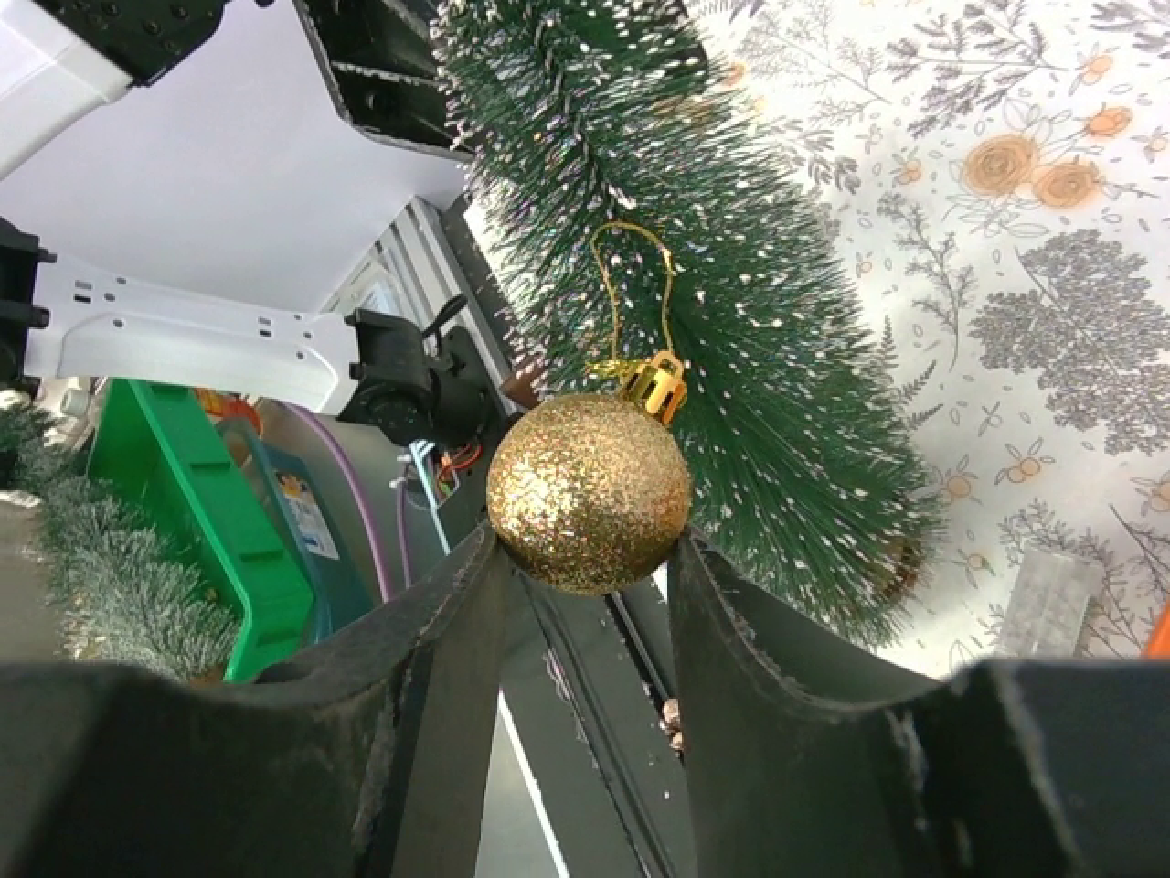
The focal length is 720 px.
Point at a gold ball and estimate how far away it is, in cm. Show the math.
Location: (587, 476)
Edges: (518, 422), (659, 563)
Size in pixels = sqrt((659 - 518)**2 + (563 - 422)**2) = 199 px
Real size ~ 3.6 cm
Depth = focal length * real size / size in pixels = 720 * 3.6 / 199 = 13.0 cm
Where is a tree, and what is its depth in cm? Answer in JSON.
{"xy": [595, 117], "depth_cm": 15.7}
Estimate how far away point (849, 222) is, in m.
0.48
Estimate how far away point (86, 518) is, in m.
0.69
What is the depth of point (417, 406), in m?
0.56
